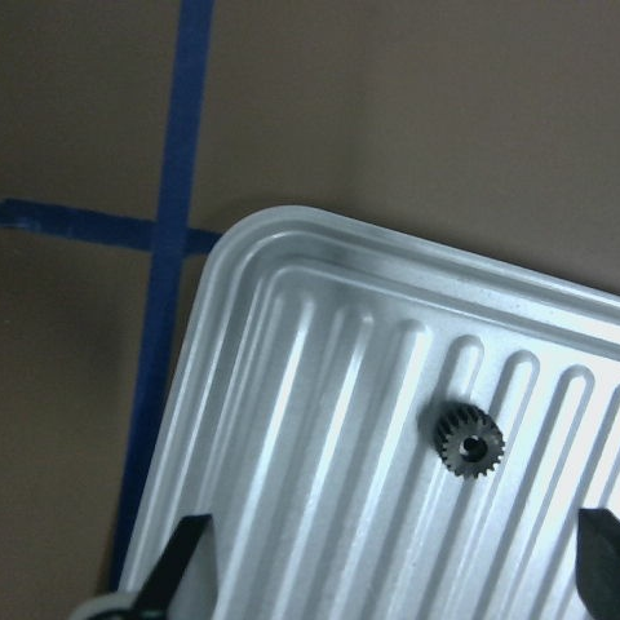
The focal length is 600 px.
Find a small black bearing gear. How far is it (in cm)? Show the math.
Pixel: (469, 442)
Opposite edges: (442, 416), (493, 466)
Size in the image = √((493 - 442)² + (466 - 416)²) = 71 px
True size ≈ 2.2 cm
Distance from the camera = focal length · true size / size in the image = 600 · 2.2 / 71 = 18.6 cm
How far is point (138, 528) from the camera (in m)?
0.19
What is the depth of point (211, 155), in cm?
18.8
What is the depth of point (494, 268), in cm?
19.2
